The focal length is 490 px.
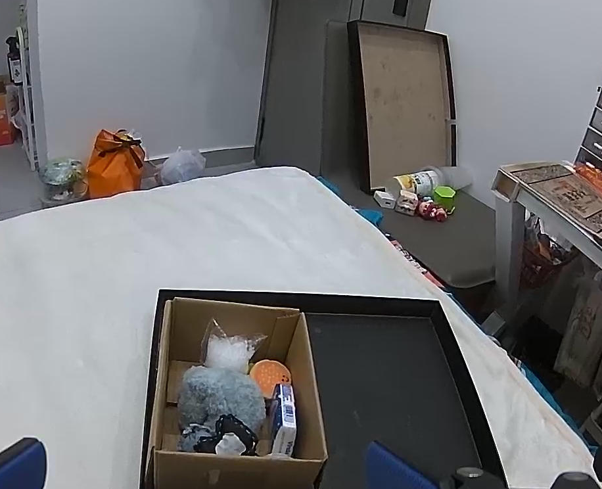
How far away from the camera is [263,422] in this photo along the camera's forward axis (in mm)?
440

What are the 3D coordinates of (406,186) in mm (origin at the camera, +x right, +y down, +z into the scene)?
(228, -126, 1037)

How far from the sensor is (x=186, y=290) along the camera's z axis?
0.65m

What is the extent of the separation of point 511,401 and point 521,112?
715 millimetres

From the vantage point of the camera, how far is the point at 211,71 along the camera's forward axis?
1.70 metres

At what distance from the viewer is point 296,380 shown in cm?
47.8

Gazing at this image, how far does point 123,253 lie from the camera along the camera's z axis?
687mm

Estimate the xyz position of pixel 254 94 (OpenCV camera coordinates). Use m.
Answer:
(-0.163, -0.592, 1.871)

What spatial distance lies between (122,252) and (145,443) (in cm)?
34.3

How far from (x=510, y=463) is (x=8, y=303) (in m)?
0.66

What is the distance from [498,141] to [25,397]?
3.592 ft

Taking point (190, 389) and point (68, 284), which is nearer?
point (190, 389)

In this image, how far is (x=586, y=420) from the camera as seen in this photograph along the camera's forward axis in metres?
0.82

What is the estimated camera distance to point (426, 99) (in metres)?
1.15

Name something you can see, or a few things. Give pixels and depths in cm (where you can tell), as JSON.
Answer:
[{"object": "blue-white carton", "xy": [283, 421], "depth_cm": 41.3}, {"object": "grey bench", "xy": [443, 229], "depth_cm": 98.9}, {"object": "clear plastic bag", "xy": [229, 351]}, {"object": "black tray", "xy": [397, 387], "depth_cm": 56.1}, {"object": "grey-blue plush", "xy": [221, 397], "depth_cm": 40.9}, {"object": "brown cardboard box", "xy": [298, 387], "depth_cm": 46.2}]

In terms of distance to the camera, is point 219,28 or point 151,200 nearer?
point 151,200

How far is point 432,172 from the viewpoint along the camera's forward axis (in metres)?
1.09
